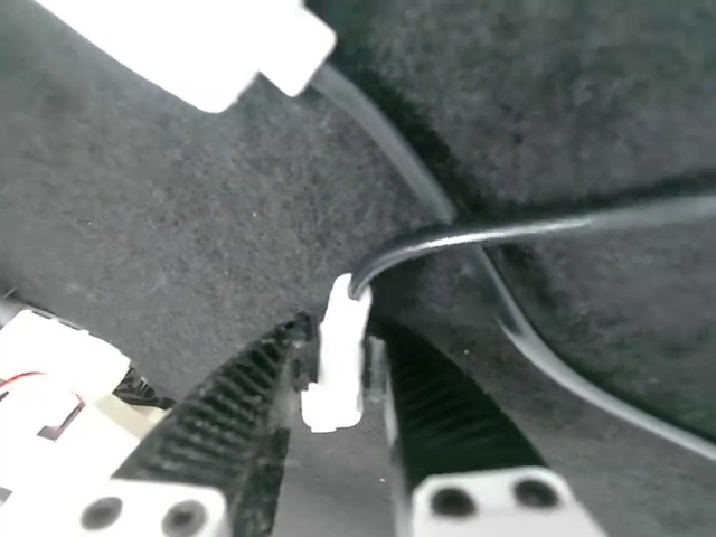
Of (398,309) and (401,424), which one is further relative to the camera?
(398,309)

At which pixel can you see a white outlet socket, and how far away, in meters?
(197,46), 0.080 meters

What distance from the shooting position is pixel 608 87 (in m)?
0.074

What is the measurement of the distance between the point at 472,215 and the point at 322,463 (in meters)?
0.143

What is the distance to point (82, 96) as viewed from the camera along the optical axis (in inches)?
4.38

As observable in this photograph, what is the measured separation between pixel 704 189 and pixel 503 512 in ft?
0.189

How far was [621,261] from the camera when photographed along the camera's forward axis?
92 mm

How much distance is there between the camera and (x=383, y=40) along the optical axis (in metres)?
0.080

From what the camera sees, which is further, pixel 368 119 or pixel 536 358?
pixel 536 358

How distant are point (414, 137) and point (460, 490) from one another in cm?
5.8

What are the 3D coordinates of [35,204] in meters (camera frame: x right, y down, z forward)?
(-0.092, -0.016, 0.148)

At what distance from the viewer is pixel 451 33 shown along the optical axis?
0.076 metres

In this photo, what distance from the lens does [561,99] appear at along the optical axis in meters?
0.077

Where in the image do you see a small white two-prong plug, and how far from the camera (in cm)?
(339, 352), 11.8 cm

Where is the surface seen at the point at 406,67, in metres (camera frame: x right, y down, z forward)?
(0.009, -0.031, 0.082)

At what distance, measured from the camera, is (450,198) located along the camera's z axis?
0.312 feet

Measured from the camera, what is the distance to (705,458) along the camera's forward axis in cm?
12.0

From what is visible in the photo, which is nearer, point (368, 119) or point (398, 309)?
point (368, 119)

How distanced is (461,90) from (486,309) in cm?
5.1
